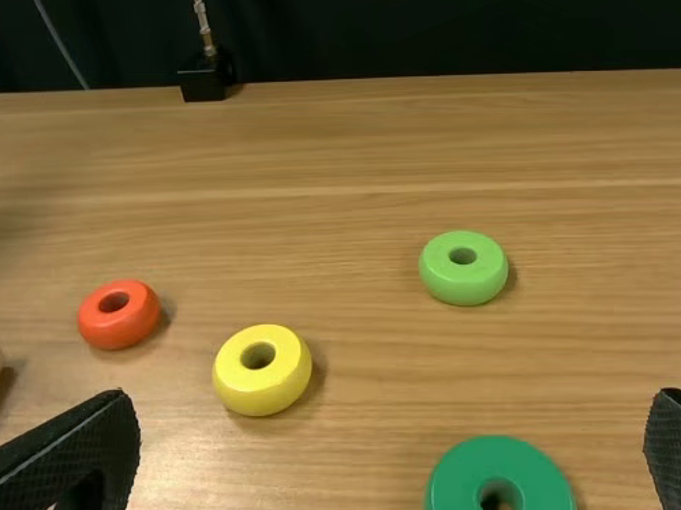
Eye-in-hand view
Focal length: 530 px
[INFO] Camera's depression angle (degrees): 39
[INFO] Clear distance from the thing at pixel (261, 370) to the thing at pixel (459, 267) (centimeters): 8.0
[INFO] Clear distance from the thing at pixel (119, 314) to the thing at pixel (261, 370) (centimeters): 5.9
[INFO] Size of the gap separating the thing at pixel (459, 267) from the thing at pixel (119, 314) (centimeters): 15.1
